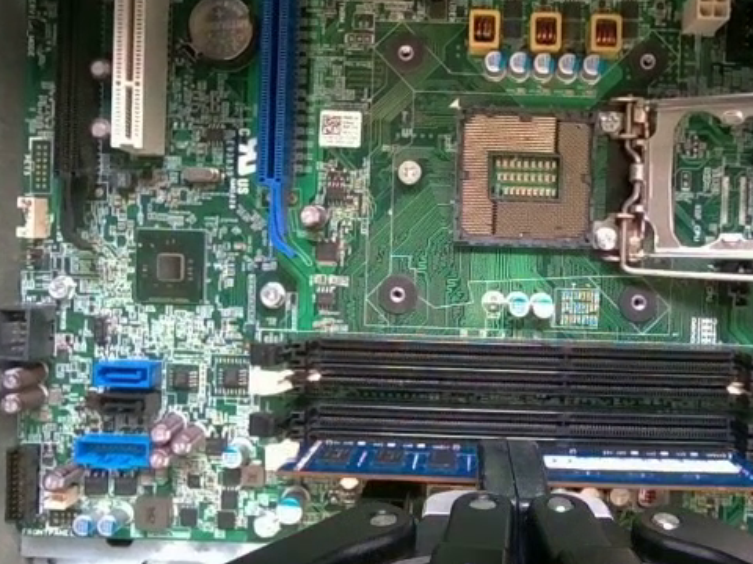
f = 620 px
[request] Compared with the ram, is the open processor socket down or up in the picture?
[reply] Up
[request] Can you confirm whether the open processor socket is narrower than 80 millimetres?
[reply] Yep
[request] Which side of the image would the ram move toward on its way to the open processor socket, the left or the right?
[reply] Right
